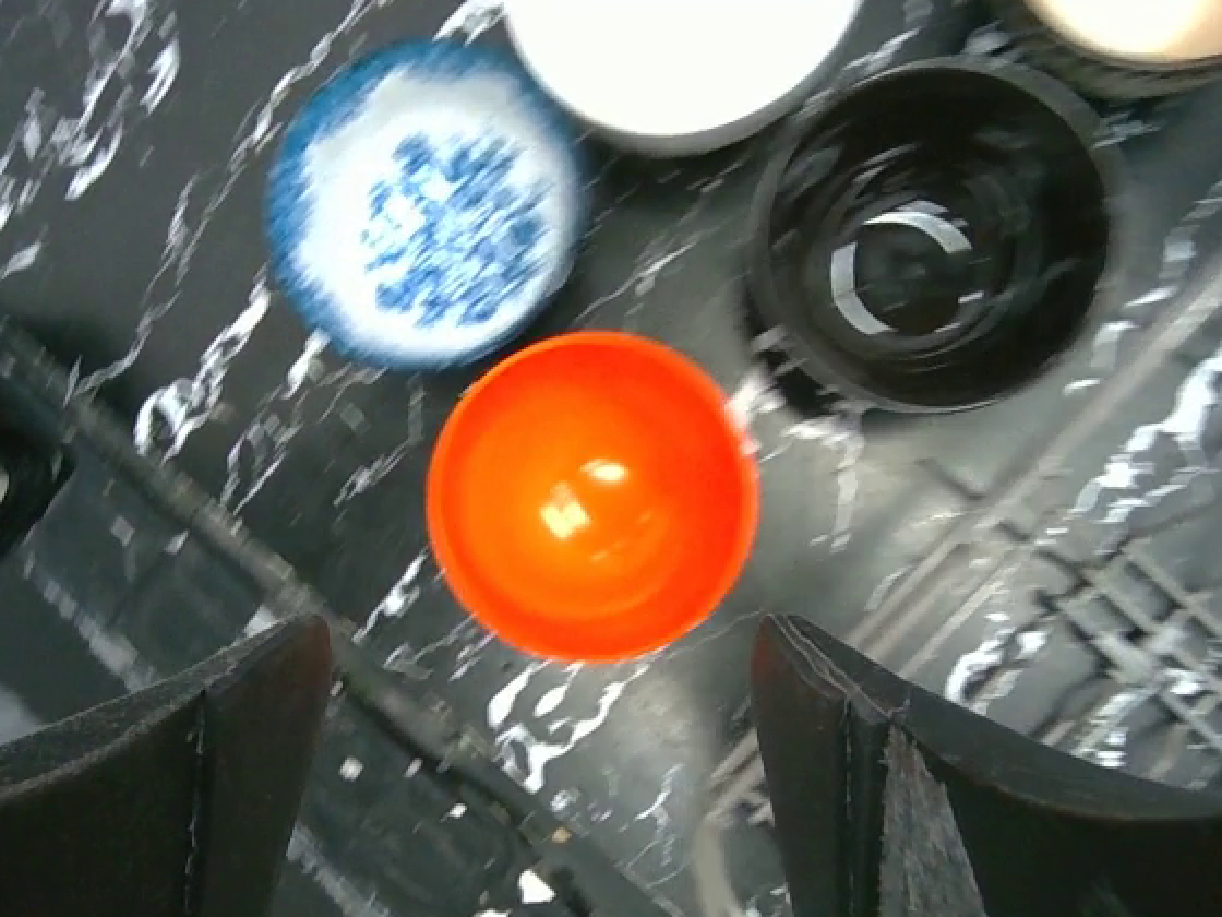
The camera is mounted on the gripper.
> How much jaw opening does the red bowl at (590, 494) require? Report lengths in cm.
11.4 centimetres
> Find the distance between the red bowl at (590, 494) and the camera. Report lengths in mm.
325 millimetres
